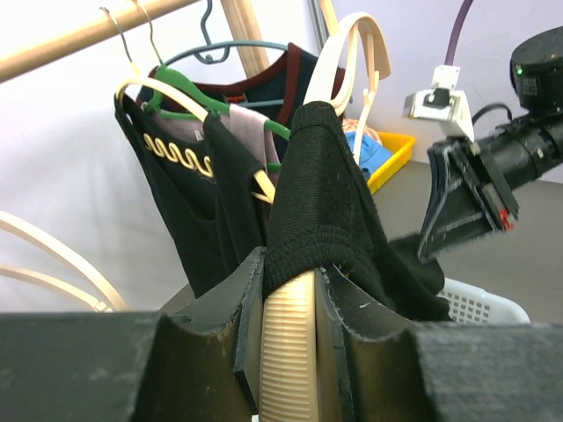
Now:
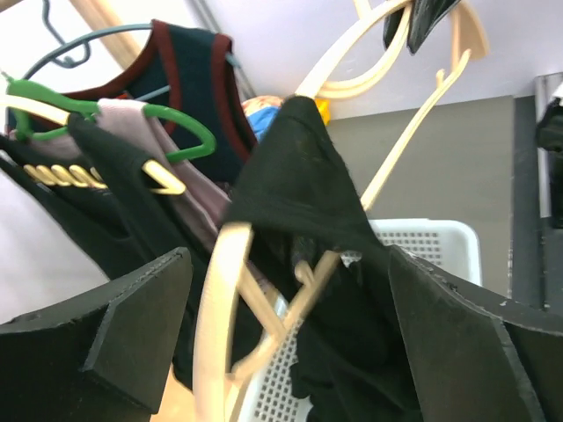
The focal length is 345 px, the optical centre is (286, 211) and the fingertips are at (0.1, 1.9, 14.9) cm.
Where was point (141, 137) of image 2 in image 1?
[254, 145]
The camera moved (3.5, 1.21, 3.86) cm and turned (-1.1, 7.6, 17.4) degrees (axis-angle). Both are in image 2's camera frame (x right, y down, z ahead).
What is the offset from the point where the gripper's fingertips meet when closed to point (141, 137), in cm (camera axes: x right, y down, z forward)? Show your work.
Match in image 1: (254, 145)
Lens distortion: small
Without the rotation = (254, 145) rotated by (1.1, -7.6, -17.4) degrees = (187, 156)
Parallax in x = 187 - 141 = 46 px
Pixels from centre = 187 - 286 = -99 px
Depth = (focal length * move right - pixels from centre * move ahead) / parallax = (345 * 3.5 - (-99) * 3.86) / 46 = (1207.5 - (-382.14)) / 46 = 1589.64 / 46 = 34.6 cm
Right of the camera ~ -14.7 cm
Down from the camera ~ -7.5 cm
Offset = (right, down, depth) - fingertips = (-14.7, -7.5, 34.6) - (0.1, 1.9, 14.9) = (-14.8, -9.4, 19.7) cm
Between the fingers? no
